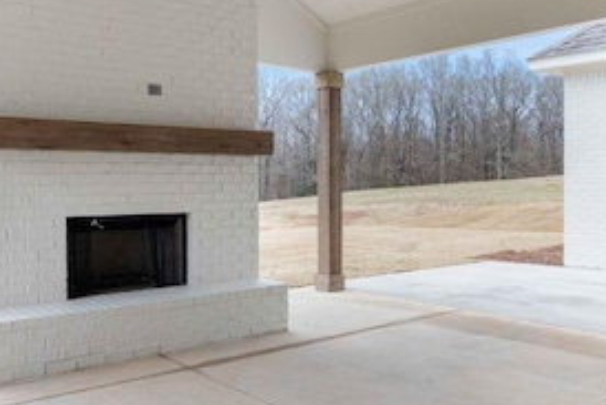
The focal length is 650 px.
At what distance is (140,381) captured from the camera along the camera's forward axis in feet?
12.4

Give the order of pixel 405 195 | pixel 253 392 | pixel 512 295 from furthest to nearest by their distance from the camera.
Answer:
1. pixel 405 195
2. pixel 512 295
3. pixel 253 392

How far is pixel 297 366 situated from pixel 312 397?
59cm

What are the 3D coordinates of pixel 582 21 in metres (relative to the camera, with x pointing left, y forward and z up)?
(-2.13, 5.03, 1.40)

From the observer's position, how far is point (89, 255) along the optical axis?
4.44 meters

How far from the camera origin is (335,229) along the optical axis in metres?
6.78

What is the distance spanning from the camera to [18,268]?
4.00 metres

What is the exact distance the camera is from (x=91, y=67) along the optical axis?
4227 mm

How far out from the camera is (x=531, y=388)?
3733 millimetres

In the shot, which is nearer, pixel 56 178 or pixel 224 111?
pixel 56 178

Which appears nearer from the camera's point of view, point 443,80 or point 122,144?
point 122,144

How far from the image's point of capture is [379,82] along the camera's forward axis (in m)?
12.4

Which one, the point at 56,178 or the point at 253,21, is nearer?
the point at 56,178

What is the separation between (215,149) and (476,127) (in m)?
9.35

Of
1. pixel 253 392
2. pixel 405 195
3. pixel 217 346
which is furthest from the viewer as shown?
pixel 405 195

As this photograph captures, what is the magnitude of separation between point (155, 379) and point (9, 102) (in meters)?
1.92

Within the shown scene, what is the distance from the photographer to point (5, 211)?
12.9 ft

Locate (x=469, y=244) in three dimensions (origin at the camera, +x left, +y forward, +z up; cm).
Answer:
(-260, 1040, -64)

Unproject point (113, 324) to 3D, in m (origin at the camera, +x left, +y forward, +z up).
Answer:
(1.22, 4.12, -0.78)

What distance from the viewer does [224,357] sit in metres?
4.27

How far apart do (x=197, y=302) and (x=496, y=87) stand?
33.6ft

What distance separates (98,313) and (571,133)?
732 cm

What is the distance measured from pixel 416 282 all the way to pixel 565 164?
3.25 metres
